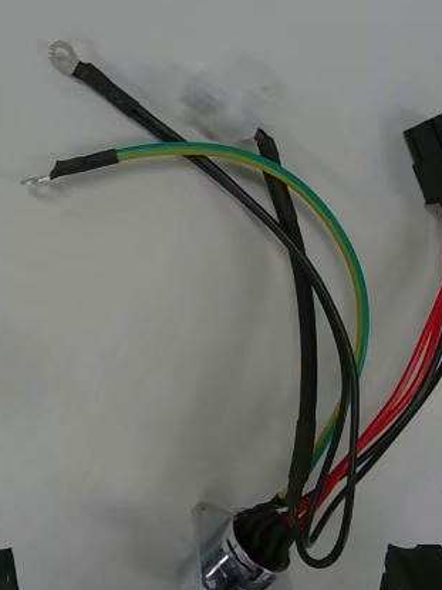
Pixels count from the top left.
How far does the spot at pixel (118, 50) lie from the point of view of this shot? In mm, please. Roughly is fine.
Answer:
about 156 millimetres
What's the camera depth reading for the spot at pixel (417, 566)? In mm, please. Roughly is fine.
Answer:
about 103 millimetres
Quick check: how far is the spot at pixel (424, 424) from the spot at pixel (175, 238)? In mm, please. Roughly is fine.
Answer:
about 108 millimetres
Tell me: the spot at pixel (61, 46) or the spot at pixel (364, 486), which is nearer the camera?
Answer:
the spot at pixel (61, 46)
Roughly how far is the spot at pixel (61, 46) from the spot at pixel (364, 486) in the actual scene? In mm, please. Roughly is fine.
Answer:
about 170 millimetres
